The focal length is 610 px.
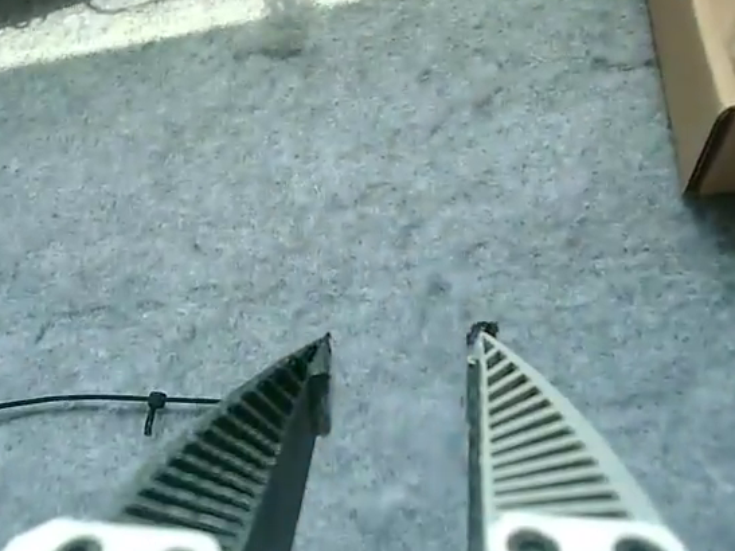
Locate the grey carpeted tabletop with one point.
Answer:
(320,147)

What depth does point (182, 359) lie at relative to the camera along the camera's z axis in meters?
0.21

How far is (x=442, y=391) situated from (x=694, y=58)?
12.1 centimetres

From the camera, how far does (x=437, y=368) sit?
188 millimetres

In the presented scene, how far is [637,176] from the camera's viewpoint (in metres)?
0.20

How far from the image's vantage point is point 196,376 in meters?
0.20

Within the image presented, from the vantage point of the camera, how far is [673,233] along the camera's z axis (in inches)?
7.52

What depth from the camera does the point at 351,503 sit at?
17.7cm

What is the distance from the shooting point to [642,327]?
0.595 ft

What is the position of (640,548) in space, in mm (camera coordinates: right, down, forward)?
(34, 34, 77)

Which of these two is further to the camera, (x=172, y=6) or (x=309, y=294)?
(x=172, y=6)

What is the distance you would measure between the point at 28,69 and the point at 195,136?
114mm

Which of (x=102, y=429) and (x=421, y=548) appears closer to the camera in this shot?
(x=421, y=548)

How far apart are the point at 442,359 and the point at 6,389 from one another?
16.0cm

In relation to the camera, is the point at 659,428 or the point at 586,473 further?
the point at 659,428

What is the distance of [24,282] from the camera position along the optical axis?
0.24m

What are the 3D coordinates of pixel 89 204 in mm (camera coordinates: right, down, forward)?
(-116, -29, 249)

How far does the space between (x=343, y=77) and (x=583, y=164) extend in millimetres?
102
